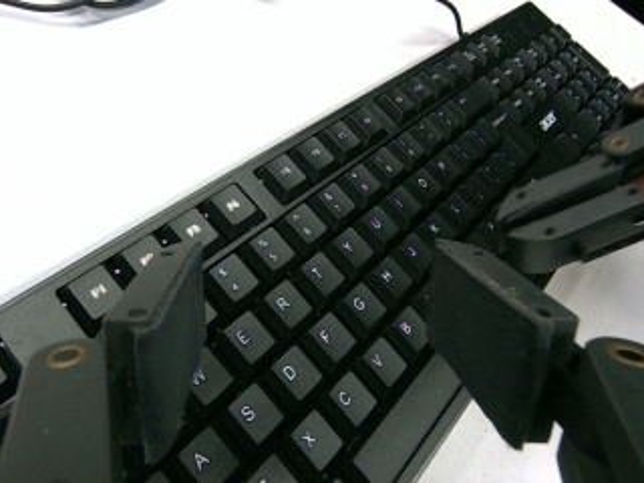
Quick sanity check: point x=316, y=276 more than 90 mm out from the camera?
Yes
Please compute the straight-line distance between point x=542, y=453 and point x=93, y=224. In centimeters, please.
20.5 cm
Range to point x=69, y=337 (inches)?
4.9 in
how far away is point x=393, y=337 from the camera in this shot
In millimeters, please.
166 mm
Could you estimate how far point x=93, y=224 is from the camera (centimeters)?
16.0 cm
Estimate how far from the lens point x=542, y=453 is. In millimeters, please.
190 mm
